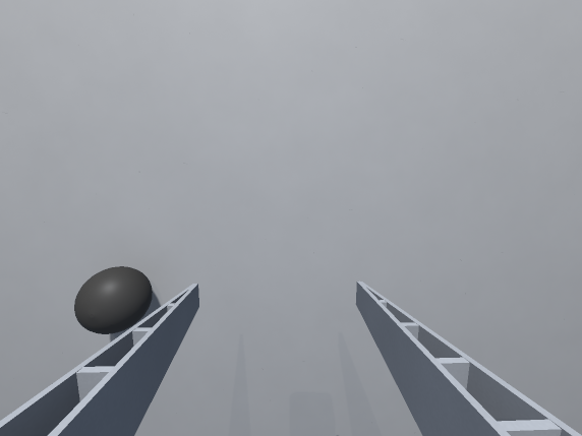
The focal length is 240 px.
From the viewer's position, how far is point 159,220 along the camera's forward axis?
0.777 ft

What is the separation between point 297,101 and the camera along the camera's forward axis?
0.749ft

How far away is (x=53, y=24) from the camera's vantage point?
0.681 ft

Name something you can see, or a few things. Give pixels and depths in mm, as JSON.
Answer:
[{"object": "ball", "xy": [113, 300], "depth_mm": 193}]

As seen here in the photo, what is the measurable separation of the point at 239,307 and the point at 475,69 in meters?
0.336

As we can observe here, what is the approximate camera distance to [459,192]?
0.249m

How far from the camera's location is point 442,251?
0.257m

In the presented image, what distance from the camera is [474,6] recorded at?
0.225m

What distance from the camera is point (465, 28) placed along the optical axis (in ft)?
0.746

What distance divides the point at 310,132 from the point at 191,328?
9.29 inches

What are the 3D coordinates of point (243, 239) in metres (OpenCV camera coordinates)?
(-0.048, 0.022, 0.244)

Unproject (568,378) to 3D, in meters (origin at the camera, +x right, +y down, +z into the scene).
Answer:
(0.315, 0.183, 0.286)

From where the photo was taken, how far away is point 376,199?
246mm

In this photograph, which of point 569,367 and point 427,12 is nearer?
point 427,12

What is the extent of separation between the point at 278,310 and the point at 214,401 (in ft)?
0.408

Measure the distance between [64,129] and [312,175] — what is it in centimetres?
24.1

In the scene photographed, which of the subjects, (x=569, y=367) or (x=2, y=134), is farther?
(x=569, y=367)
